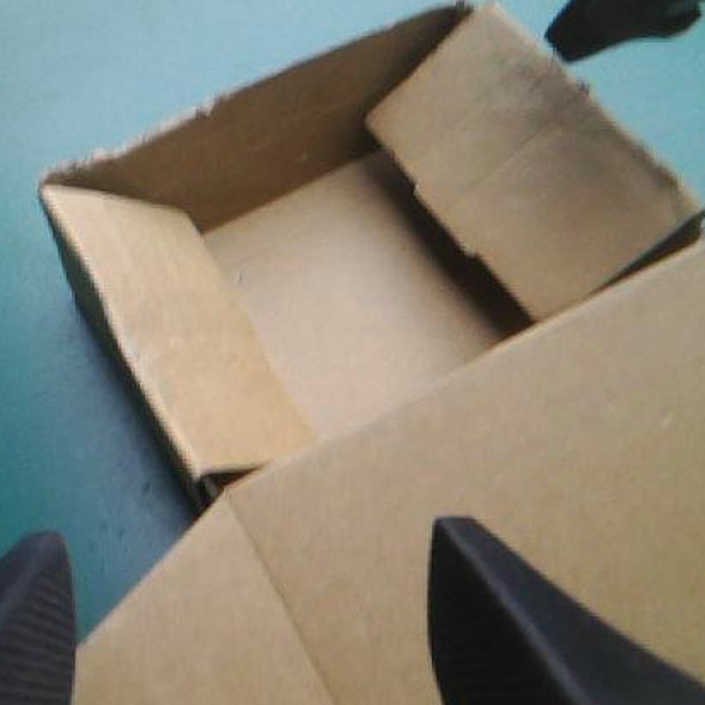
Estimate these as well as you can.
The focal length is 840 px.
Tell me if the tray at pixel 359,285 is further right than the fingers. Yes or no?
yes
How far forward must the end effector still travel before its fingertips come level with the tray at pixel 359,285, in mm?
Something like 394 mm.
